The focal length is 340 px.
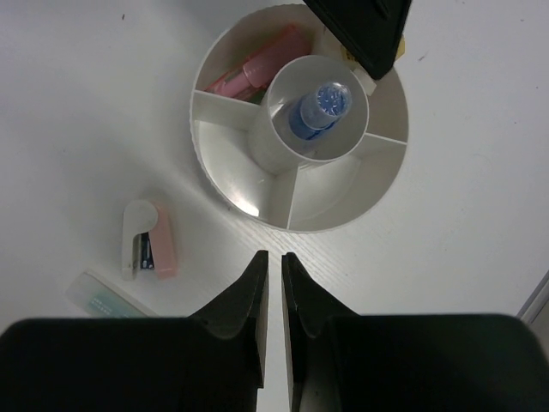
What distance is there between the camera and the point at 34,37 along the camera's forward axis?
0.266m

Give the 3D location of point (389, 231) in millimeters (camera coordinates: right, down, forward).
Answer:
(108, 21, 335)

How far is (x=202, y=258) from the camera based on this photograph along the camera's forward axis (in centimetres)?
29.7

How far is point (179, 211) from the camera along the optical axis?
0.292 m

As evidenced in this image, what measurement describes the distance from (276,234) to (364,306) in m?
0.114

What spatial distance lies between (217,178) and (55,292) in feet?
0.529

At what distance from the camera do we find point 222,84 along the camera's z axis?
0.239m

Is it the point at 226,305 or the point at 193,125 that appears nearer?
the point at 226,305

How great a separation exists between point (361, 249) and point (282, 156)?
158mm

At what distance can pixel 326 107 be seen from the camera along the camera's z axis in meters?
0.154

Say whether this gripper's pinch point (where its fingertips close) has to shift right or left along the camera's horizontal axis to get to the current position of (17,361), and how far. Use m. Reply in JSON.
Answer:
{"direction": "left", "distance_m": 0.021}

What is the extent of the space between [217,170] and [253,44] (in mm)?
98

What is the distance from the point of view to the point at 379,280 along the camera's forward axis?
33.3cm

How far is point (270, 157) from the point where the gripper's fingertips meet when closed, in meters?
0.103

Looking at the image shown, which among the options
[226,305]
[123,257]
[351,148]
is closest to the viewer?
[226,305]

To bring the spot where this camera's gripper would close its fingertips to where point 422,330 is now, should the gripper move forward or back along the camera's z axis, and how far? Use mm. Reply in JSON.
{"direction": "back", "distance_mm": 116}

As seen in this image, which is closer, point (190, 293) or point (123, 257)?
point (123, 257)

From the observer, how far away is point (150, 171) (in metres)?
0.286

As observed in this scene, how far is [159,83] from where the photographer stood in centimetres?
28.6

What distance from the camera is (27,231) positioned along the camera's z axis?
267 millimetres

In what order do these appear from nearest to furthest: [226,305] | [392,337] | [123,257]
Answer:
[392,337] → [226,305] → [123,257]

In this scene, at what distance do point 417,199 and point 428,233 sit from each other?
0.123 ft

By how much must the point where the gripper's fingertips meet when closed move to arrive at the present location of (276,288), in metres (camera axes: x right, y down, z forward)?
(-0.001, 0.051, 0.163)

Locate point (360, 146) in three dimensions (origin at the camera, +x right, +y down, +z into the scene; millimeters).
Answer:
(61, -49, 257)

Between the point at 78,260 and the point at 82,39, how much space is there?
182 millimetres

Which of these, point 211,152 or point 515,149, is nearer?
point 211,152

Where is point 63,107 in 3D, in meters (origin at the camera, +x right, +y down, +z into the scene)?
(-0.176, -0.083, 0.271)
